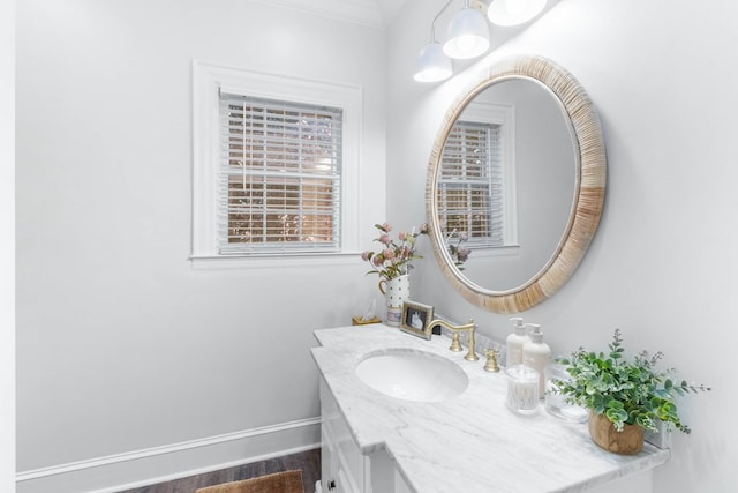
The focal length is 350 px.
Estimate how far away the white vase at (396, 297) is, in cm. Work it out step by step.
Endpoints: (394, 277), (395, 326)
Actual size ≈ 25.3 cm
Apparent size = √((395 − 394)² + (326 − 277)²) = 49 px
Depth = focal length × actual size / apparent size = 350 × 25.3 / 49 = 180.7 cm
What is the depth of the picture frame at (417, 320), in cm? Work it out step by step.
Endpoints: (417, 302), (417, 336)
Actual size ≈ 16.0 cm
Apparent size = 336 − 302 = 34 px
Depth = focal length × actual size / apparent size = 350 × 16.0 / 34 = 164.7 cm
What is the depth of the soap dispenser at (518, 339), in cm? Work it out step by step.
Endpoints: (520, 317), (509, 367)
Actual size ≈ 16.4 cm
Apparent size = √((520 − 509)² + (367 − 317)²) = 51 px
Depth = focal length × actual size / apparent size = 350 × 16.4 / 51 = 112.5 cm
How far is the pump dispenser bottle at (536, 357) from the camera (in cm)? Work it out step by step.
Endpoints: (531, 324), (543, 398)
Actual size ≈ 21.7 cm
Apparent size = √((543 − 531)² + (398 − 324)²) = 75 px
Depth = focal length × actual size / apparent size = 350 × 21.7 / 75 = 101.3 cm
